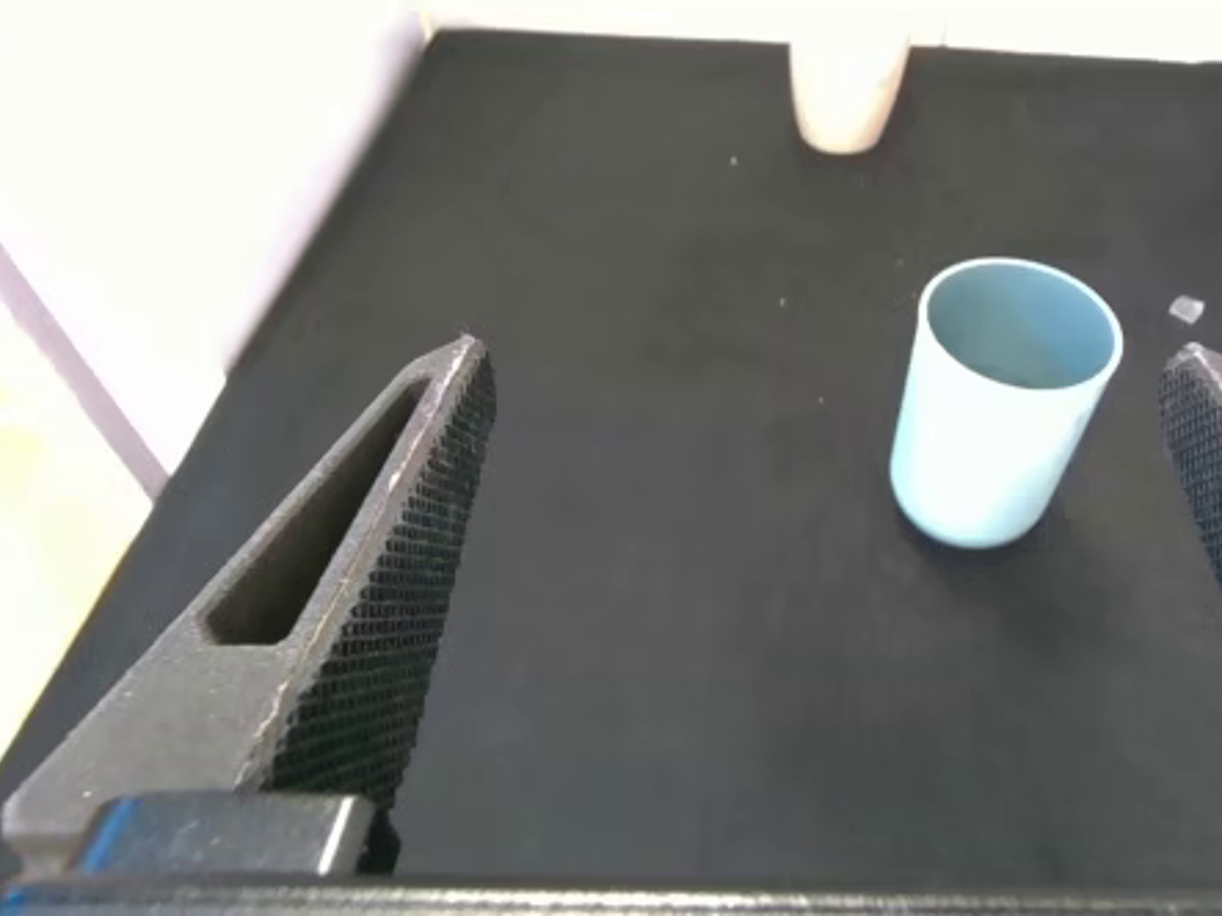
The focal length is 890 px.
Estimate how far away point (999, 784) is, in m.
0.30
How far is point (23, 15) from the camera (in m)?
0.32
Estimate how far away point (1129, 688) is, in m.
0.32
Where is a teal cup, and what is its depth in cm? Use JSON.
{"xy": [999, 398], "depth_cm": 29.4}
